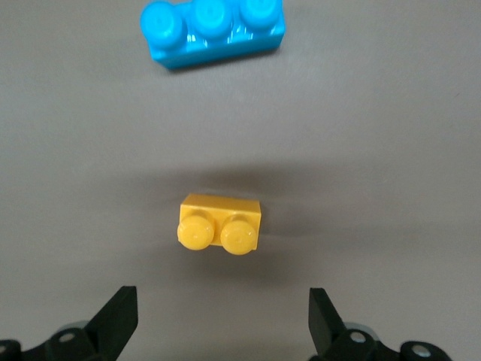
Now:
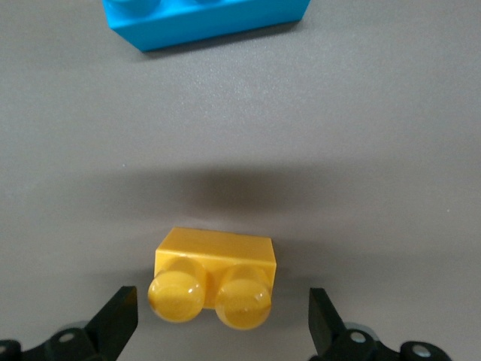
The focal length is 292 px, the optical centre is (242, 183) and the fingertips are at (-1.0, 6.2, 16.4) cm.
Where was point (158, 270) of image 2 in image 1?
[182, 217]
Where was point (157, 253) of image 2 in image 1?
[181, 207]
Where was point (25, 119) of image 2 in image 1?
[84, 117]
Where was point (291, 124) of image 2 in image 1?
[272, 119]
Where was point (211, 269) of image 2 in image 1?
[217, 217]
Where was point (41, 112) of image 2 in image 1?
[96, 112]
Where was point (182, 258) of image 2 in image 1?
[198, 210]
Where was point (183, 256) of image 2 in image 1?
[198, 208]
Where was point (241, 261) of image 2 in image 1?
[238, 212]
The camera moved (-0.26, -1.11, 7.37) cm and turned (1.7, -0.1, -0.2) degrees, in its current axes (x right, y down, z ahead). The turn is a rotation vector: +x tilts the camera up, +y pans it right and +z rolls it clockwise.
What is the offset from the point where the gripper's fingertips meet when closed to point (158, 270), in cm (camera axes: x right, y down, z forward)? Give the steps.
In image 1: (182, 217)
Lens distortion: small
Without the rotation = (182, 217) rotated by (-1.7, 0.1, 0.2) degrees = (182, 226)
Parallax in y = 226 - 270 = -44 px
Pixels from centre = 226 - 183 = 43 px
Depth = (focal length × move down - pixels from centre × move ahead) / parallax = (292 × (-1.11) - 43 × 7.37) / (-44) = (-324.12 - 316.91) / (-44) = -641.03 / (-44) = 14.6 cm
Right of the camera = (x - centre x) × depth / focal length = (158 - 242) × 14.6 / 292 = -4.2 cm
Down from the camera = (y - centre y) × depth / focal length = (270 - 183) × 14.6 / 292 = 4.4 cm
Offset = (right, down, depth) - fingertips = (-4.2, 4.4, 14.6) - (-1.0, 6.2, 16.4) = (-3.2, -1.8, -1.8) cm
Between the fingers? no
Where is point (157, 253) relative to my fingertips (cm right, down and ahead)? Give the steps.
In image 1: (181, 207)
Lens distortion: small
Without the rotation = (181, 207) rotated by (-1.7, 0.1, 0.2) degrees = (181, 216)
Parallax in y = 216 - 253 = -37 px
Pixels from centre = 216 - 183 = 33 px
Depth = (focal length × move down - pixels from centre × move ahead) / parallax = (292 × (-1.11) - 33 × 7.37) / (-37) = (-324.12 - 243.21) / (-37) = -567.33 / (-37) = 15.3 cm
Right of the camera = (x - centre x) × depth / focal length = (157 - 242) × 15.3 / 292 = -4.5 cm
Down from the camera = (y - centre y) × depth / focal length = (253 - 183) × 15.3 / 292 = 3.7 cm
Offset = (right, down, depth) - fingertips = (-4.5, 3.7, 15.3) - (-1.0, 6.2, 16.4) = (-3.5, -2.5, -1.1) cm
Between the fingers? no
